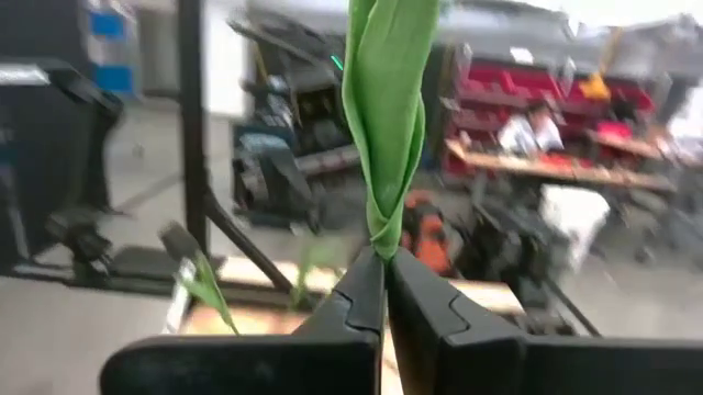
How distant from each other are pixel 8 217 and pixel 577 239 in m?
3.79

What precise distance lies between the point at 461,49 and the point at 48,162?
4.02m

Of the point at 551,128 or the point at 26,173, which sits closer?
the point at 26,173

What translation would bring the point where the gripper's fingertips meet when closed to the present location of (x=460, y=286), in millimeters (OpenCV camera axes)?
(268, 211, 814)

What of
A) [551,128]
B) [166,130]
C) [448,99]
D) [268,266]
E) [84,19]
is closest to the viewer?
[268,266]

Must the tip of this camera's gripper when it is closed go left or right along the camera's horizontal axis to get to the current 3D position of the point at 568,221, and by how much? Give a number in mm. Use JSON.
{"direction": "right", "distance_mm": 1610}

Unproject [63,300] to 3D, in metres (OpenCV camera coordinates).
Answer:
(-1.571, 0.547, 1.897)

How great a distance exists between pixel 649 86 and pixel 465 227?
3103 mm

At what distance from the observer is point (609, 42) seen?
3.95 metres

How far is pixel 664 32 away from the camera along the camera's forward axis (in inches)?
149.68

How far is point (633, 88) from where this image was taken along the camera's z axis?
393.3 centimetres

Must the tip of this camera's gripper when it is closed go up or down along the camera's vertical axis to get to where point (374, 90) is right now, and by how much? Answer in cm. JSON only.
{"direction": "up", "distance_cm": 4.3}

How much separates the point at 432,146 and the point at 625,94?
2.21 m

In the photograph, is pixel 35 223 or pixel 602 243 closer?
pixel 35 223

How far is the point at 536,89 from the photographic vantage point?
397.0cm

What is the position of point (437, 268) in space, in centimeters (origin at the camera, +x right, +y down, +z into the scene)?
(54.0, 44.7, 228.7)

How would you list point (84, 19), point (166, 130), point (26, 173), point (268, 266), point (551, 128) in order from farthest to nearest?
point (166, 130) > point (551, 128) > point (84, 19) > point (26, 173) > point (268, 266)

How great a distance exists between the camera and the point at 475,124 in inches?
162.59

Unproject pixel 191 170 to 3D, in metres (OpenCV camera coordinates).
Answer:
(-0.297, -0.052, 0.647)

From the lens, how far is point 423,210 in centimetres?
221.4

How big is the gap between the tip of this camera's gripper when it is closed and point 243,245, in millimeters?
637

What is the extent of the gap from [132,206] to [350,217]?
1928 mm

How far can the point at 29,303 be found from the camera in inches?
72.58

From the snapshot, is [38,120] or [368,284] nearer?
[368,284]

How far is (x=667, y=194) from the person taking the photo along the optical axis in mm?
3091

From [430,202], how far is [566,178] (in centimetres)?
159.0

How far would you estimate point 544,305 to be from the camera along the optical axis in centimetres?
235.5
